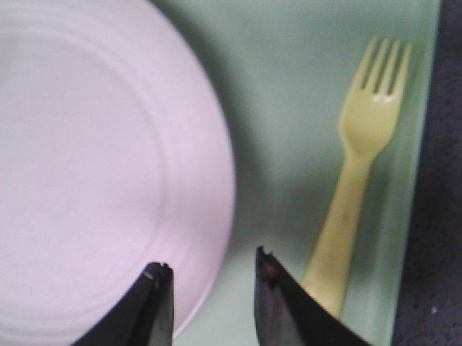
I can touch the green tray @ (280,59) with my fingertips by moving 0.036 m to the right, 0.059 m up and 0.116 m forward.
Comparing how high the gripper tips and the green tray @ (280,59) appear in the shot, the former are lower.
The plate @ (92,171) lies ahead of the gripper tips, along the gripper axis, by 0.107 m.
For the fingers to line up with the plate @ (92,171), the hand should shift 0.066 m to the left.
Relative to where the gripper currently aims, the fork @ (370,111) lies 0.080 m to the right and 0.034 m up.
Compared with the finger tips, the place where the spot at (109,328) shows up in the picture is lower.
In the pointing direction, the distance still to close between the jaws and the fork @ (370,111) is 0.102 m.
